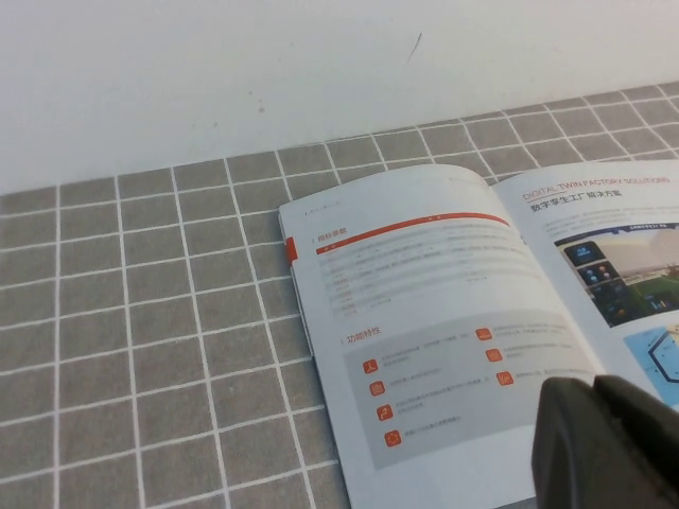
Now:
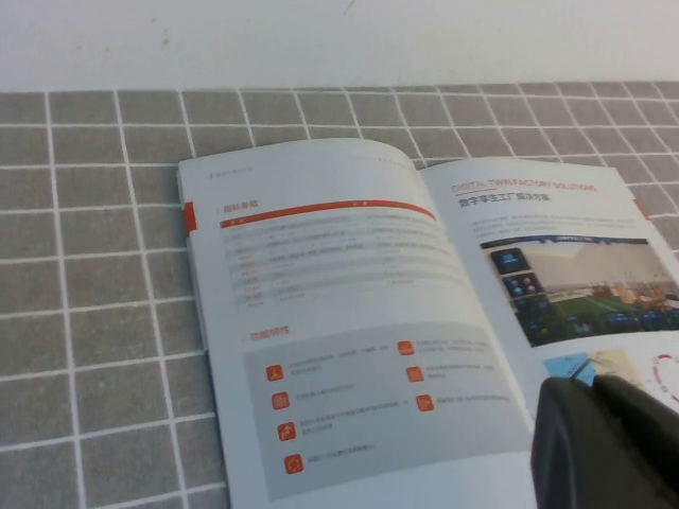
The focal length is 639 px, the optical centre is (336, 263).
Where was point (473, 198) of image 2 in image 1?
[545, 203]
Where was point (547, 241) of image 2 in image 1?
[621, 231]
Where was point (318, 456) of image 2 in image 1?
[413, 430]
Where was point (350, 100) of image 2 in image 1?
[422, 135]
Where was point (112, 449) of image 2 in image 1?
[245, 436]
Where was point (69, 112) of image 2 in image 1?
[190, 181]
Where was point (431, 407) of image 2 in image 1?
[511, 381]
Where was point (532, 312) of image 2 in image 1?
[608, 296]
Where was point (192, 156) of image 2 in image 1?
[289, 200]
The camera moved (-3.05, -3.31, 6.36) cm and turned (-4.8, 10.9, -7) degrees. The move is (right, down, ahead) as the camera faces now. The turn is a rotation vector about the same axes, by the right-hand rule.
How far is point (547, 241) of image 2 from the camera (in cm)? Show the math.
In image 1: (621, 231)
Lens distortion: small
Corrected for the turn = (621, 231) rotated by (4.8, -10.9, 7) degrees = (491, 207)
Disparity in x = 491 - 547 = -56 px
Pixels from centre = 491 - 336 = 155 px
Depth = (focal length * move right - pixels from centre * move ahead) / disparity = (639 * (-3.05) - 155 * 6.36) / (-56) = (-1948.95 - 985.8) / (-56) = -2934.75 / (-56) = 52.4 cm
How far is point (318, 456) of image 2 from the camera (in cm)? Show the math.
In image 1: (413, 430)
Lens distortion: small
Corrected for the turn = (413, 430) rotated by (4.8, -10.9, 7) degrees = (274, 374)
Disparity in y = 374 - 456 = -82 px
Pixels from centre = 374 - 263 = 111 px
Depth = (focal length * move down - pixels from centre * move ahead) / disparity = (639 * (-3.31) - 111 * 6.36) / (-82) = (-2115.09 - 705.96) / (-82) = -2821.05 / (-82) = 34.4 cm
